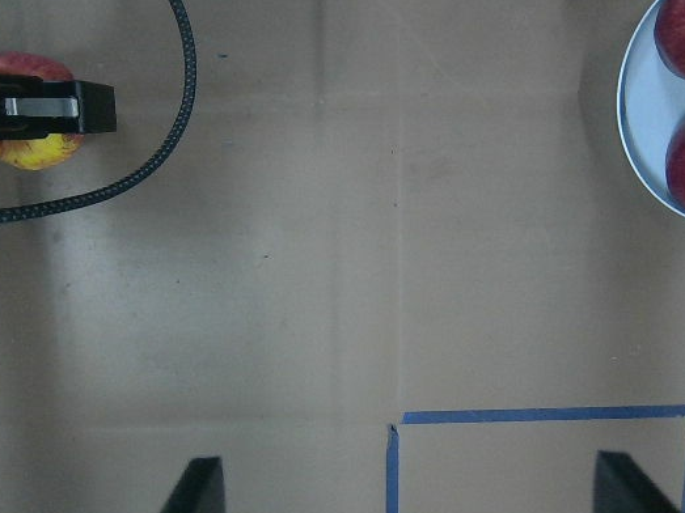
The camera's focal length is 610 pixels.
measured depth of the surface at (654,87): 405 mm
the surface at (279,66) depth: 412 mm
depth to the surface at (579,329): 447 mm
